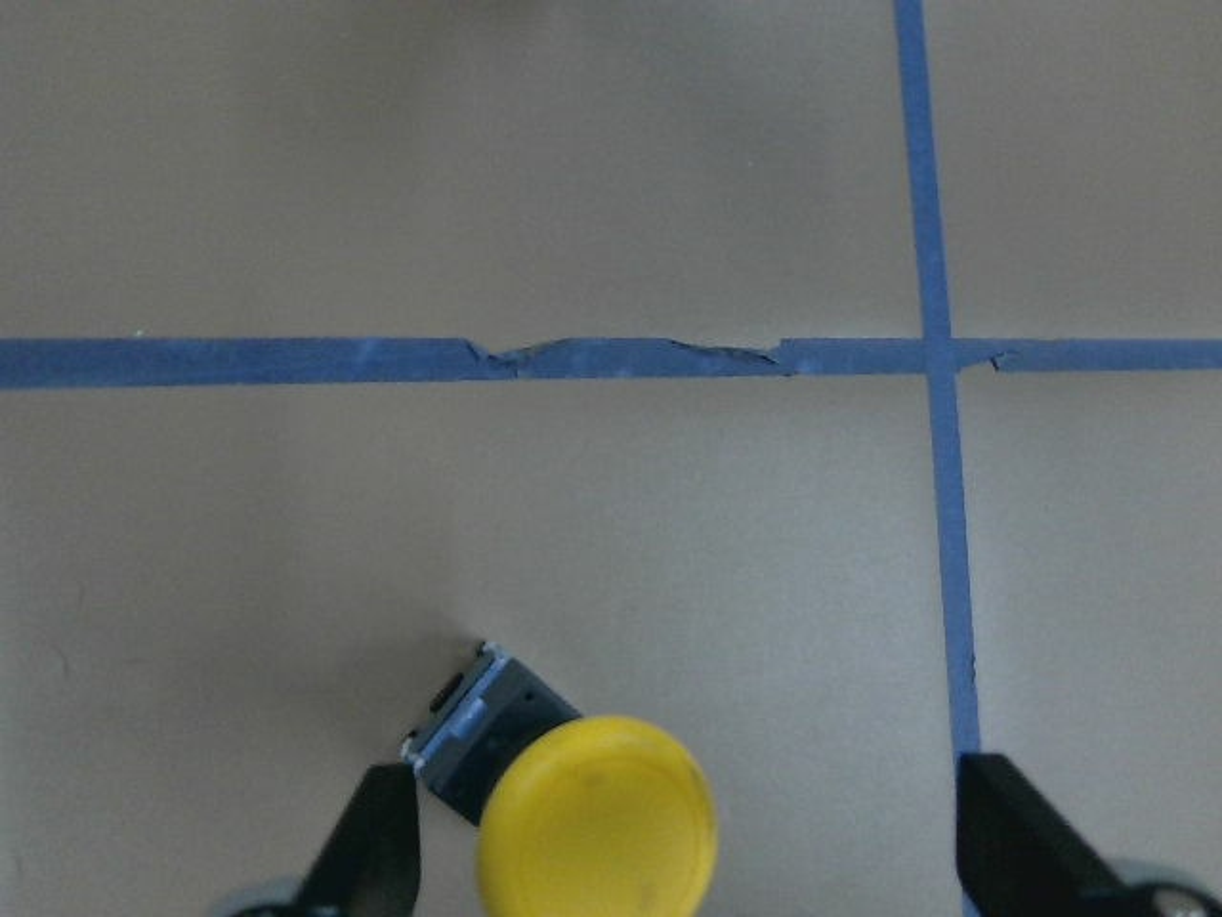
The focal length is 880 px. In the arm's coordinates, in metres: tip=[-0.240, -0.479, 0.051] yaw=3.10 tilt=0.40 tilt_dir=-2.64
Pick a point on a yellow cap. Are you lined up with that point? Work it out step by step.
Yellow cap: at (600, 820)
Spot straight below the gripper: (679, 783)
Gap right in the picture ≈ -0.016 m
Gap up in the picture ≈ -0.005 m
Picture right, in the arm's axes = (cos(yaw), sin(yaw)) = (cos(3.10), sin(3.10)) = (-0.999, 0.042)
Picture up, in the arm's axes = (-sin(yaw), cos(yaw)) = (-0.042, -0.999)
Move = gap right × picture right + gap up × picture up = -0.016 × (-0.999, 0.042) + (-0.005) × (-0.042, -0.999) = (0.016, 0.004) m
New position = tip + move = (-0.240, -0.479) + (0.016, 0.004) = (-0.224, -0.475) m
Length of the move = √(0.016² + 0.004²) = 0.016 m
Lined up (within 0.02 m)? 0.016 < 0.02, so yes
